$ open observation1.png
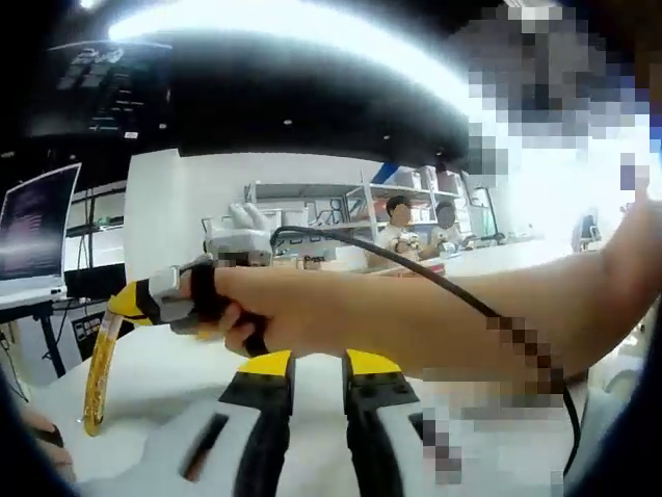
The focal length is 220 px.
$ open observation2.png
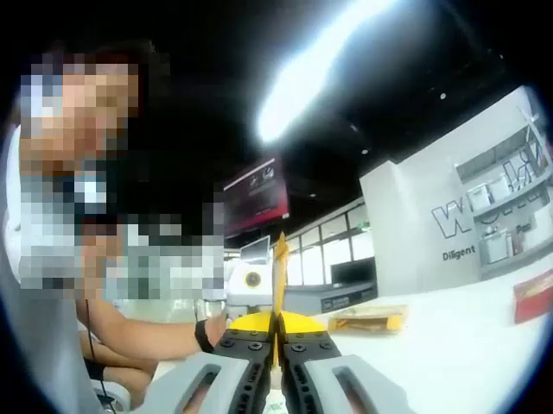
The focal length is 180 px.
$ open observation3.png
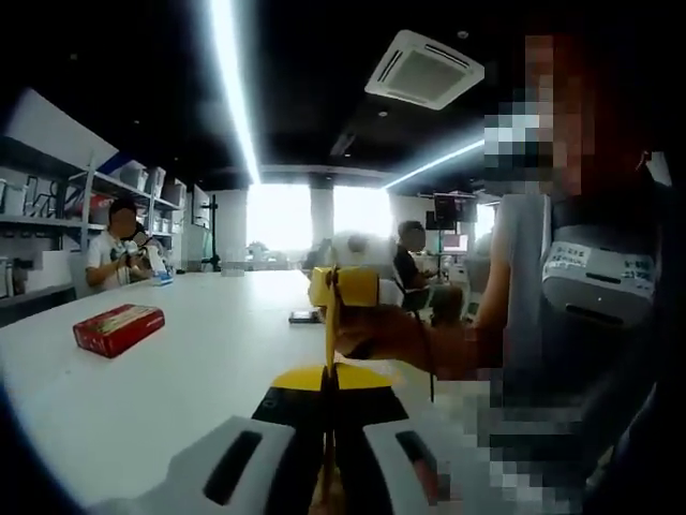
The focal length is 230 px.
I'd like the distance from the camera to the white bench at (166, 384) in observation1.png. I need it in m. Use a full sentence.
Seen from the camera, the white bench at (166, 384) in observation1.png lies at a depth of 0.18 meters.
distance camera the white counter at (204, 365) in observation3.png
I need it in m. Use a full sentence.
Looking through the camera, the white counter at (204, 365) in observation3.png is about 0.32 meters away.
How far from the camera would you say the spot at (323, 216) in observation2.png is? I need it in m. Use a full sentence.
The depth of the spot at (323, 216) in observation2.png is 4.58 meters.
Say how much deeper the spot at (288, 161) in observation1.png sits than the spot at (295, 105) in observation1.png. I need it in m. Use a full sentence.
Relative to the camera, the spot at (288, 161) in observation1.png is deeper than the spot at (295, 105) in observation1.png by 0.83 meters.
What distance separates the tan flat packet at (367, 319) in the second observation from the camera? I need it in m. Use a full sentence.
From the lens, the tan flat packet at (367, 319) in the second observation is about 0.42 meters away.
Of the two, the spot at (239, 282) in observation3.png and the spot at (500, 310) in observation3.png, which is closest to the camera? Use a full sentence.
Checking the spot at (239, 282) in observation3.png against the spot at (500, 310) in observation3.png, the one with less depth is the spot at (500, 310) in observation3.png.
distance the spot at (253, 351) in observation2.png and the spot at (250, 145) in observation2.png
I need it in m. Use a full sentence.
The segment joining the spot at (253, 351) in observation2.png and the spot at (250, 145) in observation2.png has a length of 2.50 meters.
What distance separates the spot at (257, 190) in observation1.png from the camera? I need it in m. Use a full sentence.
Relative to the camera, the spot at (257, 190) in observation1.png sits at a depth of 2.37 meters.
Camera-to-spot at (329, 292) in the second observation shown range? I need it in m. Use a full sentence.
The estimated depth of the spot at (329, 292) in the second observation shown from the camera is 2.16 meters.
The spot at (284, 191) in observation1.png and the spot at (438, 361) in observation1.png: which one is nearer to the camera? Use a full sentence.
Comparing the spot at (284, 191) in observation1.png with the spot at (438, 361) in observation1.png, the nearer to the camera is the spot at (438, 361) in observation1.png.
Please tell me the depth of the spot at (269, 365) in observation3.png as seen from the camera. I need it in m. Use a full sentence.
The spot at (269, 365) in observation3.png is at a depth of 0.35 meters.
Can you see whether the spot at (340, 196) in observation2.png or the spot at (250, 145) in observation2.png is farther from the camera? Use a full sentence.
Of the spot at (340, 196) in observation2.png and the spot at (250, 145) in observation2.png, the more distant from the viewpoint is the spot at (340, 196) in observation2.png.
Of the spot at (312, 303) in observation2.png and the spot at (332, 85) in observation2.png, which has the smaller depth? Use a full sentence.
Of the spot at (312, 303) in observation2.png and the spot at (332, 85) in observation2.png, the shallower in depth is the spot at (332, 85) in observation2.png.
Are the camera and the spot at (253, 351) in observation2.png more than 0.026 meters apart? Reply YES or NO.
YES
